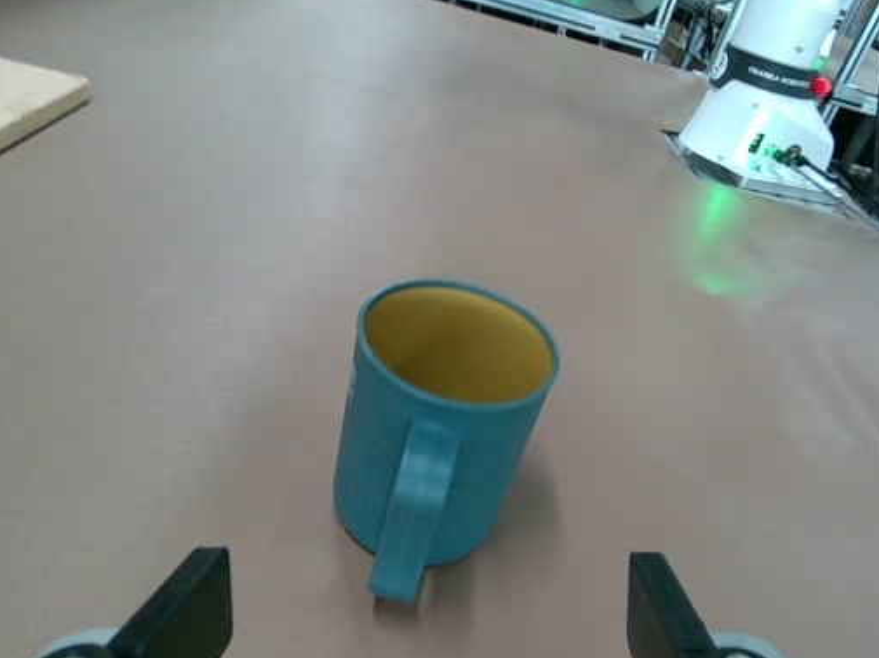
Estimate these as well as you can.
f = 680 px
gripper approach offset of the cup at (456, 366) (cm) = 14.5
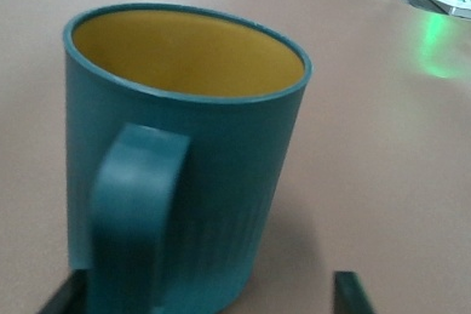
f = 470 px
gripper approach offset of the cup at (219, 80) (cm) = 3.4
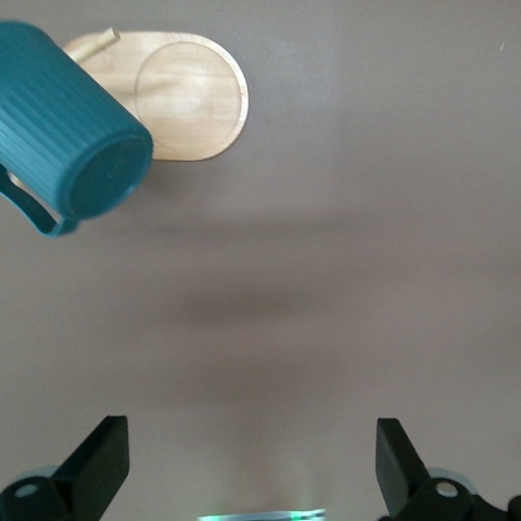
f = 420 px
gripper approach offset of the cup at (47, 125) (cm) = 8.0
